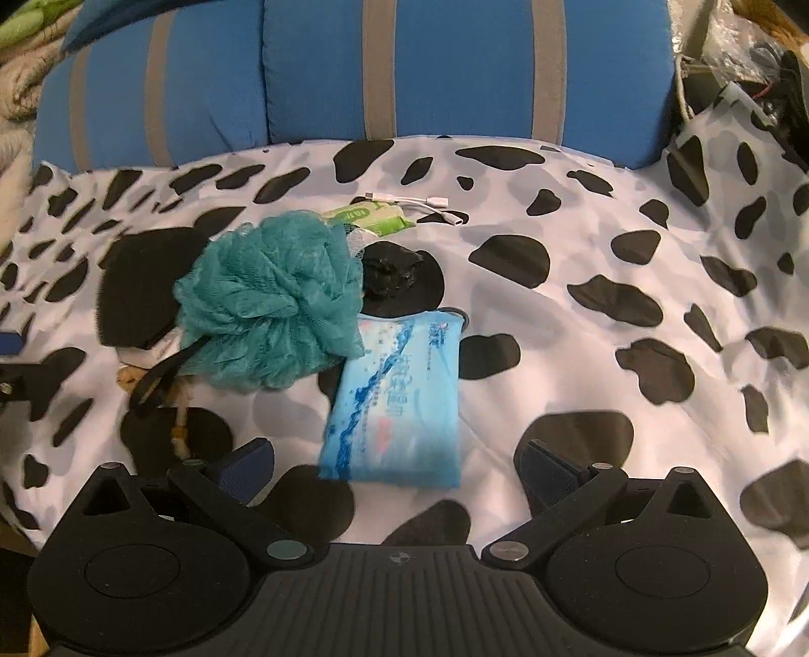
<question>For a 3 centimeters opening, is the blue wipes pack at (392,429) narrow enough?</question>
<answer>No</answer>
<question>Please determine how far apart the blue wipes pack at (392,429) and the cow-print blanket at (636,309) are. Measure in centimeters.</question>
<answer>21.7</answer>
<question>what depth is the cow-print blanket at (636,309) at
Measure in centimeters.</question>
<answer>26.3</answer>
